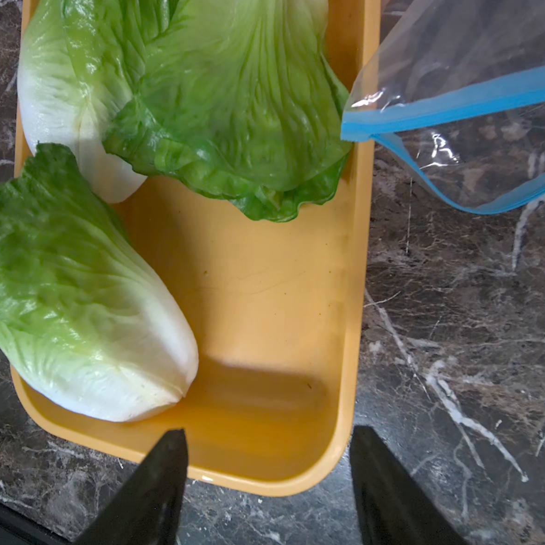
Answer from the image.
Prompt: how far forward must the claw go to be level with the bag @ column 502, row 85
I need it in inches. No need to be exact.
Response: It's 3 inches.

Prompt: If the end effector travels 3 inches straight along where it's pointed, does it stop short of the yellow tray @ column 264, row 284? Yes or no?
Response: Yes.

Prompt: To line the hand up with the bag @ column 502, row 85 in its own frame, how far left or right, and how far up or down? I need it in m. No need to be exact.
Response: Go 0.09 metres to the right and 0.09 metres up.

